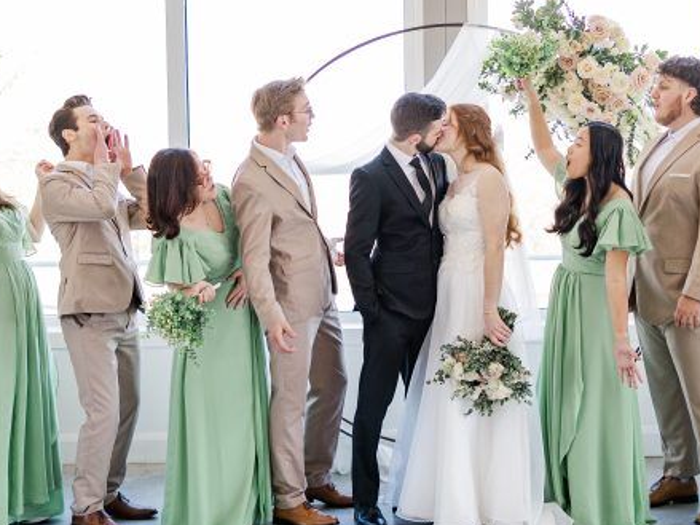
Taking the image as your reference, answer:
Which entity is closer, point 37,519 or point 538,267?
point 37,519

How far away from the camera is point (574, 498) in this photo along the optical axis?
199 inches

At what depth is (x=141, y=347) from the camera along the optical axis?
6.68 meters

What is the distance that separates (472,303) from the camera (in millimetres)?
5068

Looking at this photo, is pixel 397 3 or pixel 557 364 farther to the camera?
pixel 397 3

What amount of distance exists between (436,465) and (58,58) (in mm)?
2960

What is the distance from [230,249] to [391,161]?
0.70m

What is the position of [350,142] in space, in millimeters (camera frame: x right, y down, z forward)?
(2, -535, 6175)

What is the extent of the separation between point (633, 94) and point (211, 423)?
6.52 ft

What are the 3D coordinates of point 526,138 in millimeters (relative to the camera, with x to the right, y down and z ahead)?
(814, -572, 6297)

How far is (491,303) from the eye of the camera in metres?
4.97

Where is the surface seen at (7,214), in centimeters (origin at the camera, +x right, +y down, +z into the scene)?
(-128, -18, 531)

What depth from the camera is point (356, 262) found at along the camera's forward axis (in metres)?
5.05

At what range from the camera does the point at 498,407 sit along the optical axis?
4998 mm

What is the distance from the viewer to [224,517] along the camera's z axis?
518 cm

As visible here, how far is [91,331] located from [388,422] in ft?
5.61

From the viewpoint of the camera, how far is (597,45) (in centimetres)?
508

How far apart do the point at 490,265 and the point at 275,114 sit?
969mm

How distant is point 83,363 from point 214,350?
513mm

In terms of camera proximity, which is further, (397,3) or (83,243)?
(397,3)

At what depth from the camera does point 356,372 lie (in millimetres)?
6575
